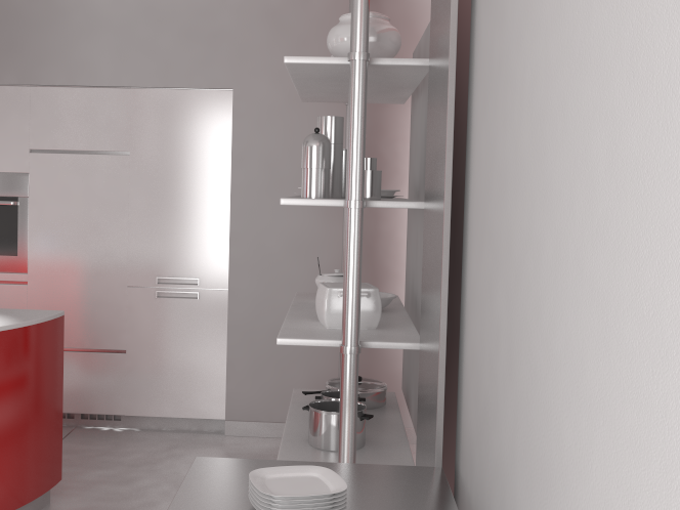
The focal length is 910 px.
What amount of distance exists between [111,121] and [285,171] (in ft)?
3.49

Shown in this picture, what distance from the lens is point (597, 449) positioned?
128cm

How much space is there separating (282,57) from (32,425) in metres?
2.52

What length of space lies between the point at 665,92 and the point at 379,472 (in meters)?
1.73

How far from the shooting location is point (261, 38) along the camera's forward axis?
5.20m

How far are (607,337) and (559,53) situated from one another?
0.55 metres

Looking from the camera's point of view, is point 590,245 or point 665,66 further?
point 590,245

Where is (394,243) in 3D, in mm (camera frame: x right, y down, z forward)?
(315, -69, 5291)

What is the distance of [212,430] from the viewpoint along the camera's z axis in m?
5.42

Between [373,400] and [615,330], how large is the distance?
326 cm

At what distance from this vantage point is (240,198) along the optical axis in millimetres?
5269

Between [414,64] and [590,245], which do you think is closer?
[590,245]

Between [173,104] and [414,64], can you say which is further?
[173,104]

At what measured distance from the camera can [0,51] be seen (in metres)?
5.21

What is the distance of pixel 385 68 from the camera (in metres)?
3.32

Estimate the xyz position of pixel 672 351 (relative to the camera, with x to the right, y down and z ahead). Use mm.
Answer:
(360, 105, 1012)

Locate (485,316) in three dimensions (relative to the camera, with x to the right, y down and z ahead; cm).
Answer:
(36, 15, 225)

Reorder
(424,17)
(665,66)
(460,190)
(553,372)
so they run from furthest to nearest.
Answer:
(424,17) > (460,190) > (553,372) > (665,66)

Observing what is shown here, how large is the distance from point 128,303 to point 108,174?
770 mm

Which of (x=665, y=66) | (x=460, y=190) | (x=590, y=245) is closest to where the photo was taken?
(x=665, y=66)

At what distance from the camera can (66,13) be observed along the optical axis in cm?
519

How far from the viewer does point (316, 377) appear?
5345 mm

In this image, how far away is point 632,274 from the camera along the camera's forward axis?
115 cm
